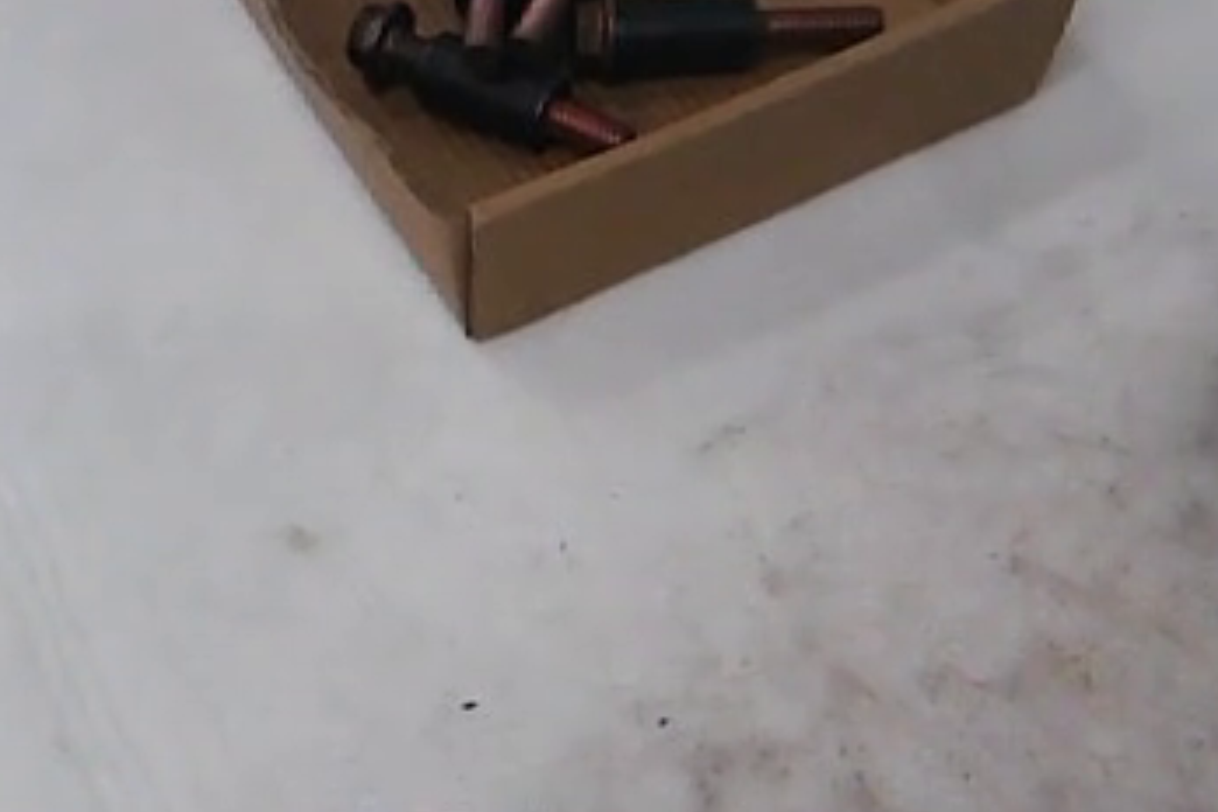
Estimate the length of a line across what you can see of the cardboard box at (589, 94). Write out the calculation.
True size: about 16.8 cm
Edge pixels: (306, 94), (1030, 94)
Size in pixels = 1030 - 306 = 724 px
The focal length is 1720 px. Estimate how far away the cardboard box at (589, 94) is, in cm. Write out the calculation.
Distance from the camera = focal length * true size / size in pixels = 1720 * 16.8 / 724 = 39.9 cm
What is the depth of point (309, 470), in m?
0.373
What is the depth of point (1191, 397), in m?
0.364
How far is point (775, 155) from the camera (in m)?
0.380
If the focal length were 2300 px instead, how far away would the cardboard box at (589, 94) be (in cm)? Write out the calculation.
Distance from the camera = focal length * true size / size in pixels = 2300 * 16.8 / 724 = 53.4 cm
